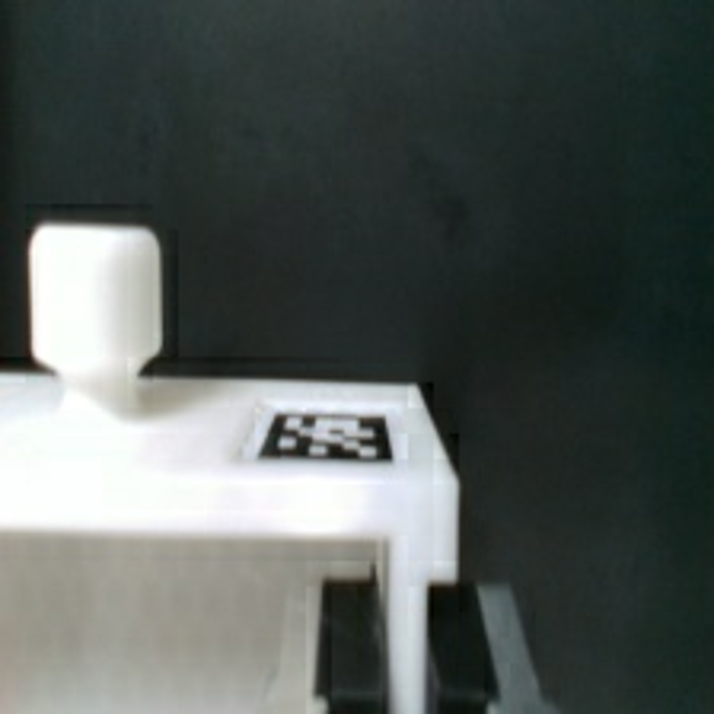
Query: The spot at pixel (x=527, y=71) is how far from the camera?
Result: Estimated at 99 mm.
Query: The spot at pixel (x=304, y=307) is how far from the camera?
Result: Estimated at 110 mm.
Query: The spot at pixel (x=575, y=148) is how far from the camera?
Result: Estimated at 99 mm.
